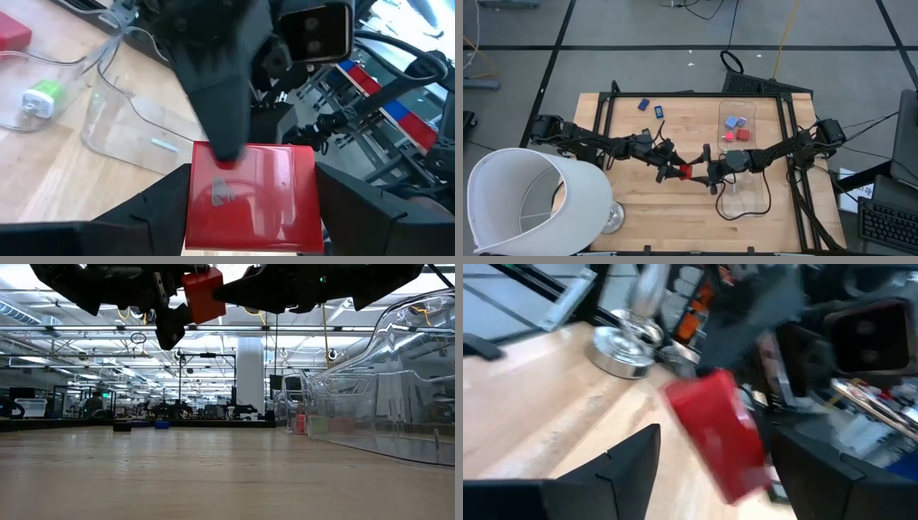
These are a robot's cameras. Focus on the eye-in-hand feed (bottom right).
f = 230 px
From the wrist camera view, how far is the block seen at 722,438 from the fingertips (cm)? Digits only.
Answer: 1.9
